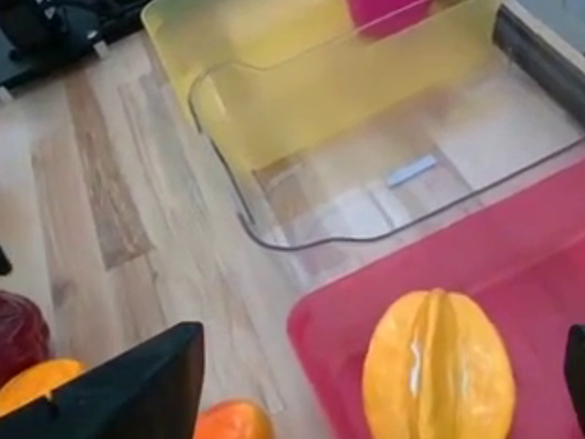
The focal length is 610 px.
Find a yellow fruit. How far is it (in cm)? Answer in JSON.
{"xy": [438, 383], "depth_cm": 28.8}
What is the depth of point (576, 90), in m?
0.426
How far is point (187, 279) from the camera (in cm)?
43.2
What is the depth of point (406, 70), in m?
0.467
